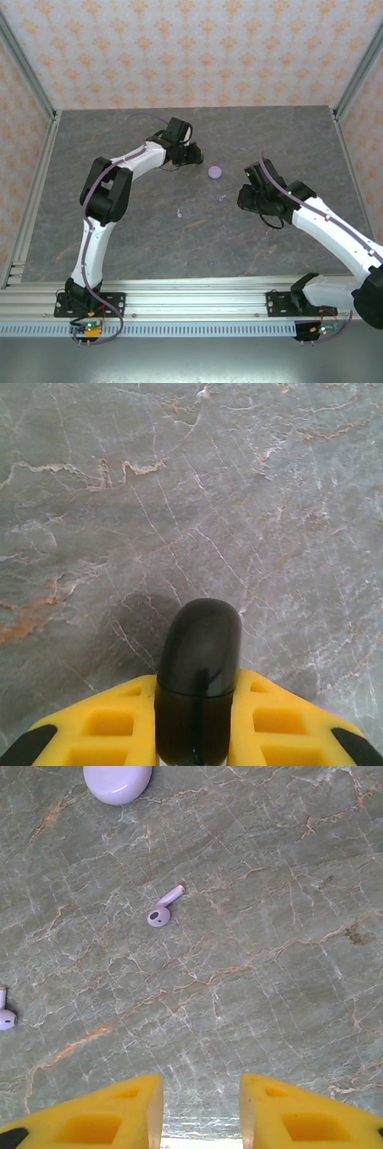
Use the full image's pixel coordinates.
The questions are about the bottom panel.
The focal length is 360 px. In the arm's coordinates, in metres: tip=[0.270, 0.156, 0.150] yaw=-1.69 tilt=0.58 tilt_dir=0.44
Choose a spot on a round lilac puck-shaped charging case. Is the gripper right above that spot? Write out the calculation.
Round lilac puck-shaped charging case: at (118, 768)
Going straight down, the gripper lands at: (272, 1019)
Gap right in the picture ≈ -0.097 m
Gap up in the picture ≈ 0.164 m
Picture right, in the arm's axes = (cos(yaw), sin(yaw)) = (cos(-1.69), sin(-1.69)) = (-0.119, -0.993)
Picture up, in the arm's axes = (-sin(yaw), cos(yaw)) = (0.993, -0.119)
Move = gap right · picture right + gap up · picture up = -0.097 · (-0.119, -0.993) + 0.164 · (0.993, -0.119) = (0.174, 0.077) m
New position = tip + move = (0.270, 0.156) + (0.174, 0.077) = (0.444, 0.233) m
Distance to move = √(0.174² + 0.077²) = 0.190 m
Lined up (within 0.02 m)? 0.190 ≥ 0.02, so no
